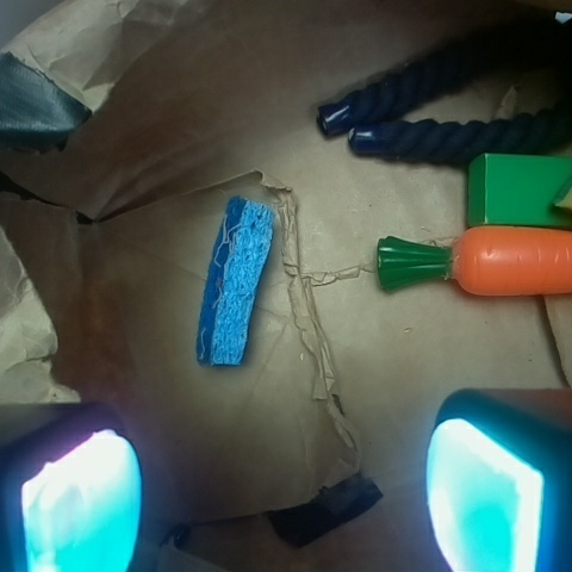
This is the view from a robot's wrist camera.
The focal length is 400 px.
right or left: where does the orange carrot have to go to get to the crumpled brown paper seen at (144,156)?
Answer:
left
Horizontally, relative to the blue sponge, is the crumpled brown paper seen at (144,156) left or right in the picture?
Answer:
left
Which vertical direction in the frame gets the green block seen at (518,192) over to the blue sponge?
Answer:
down
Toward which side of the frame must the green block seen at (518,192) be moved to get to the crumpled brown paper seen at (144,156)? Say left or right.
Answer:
left
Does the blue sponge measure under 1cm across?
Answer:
No.
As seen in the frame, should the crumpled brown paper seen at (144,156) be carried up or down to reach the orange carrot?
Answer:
down
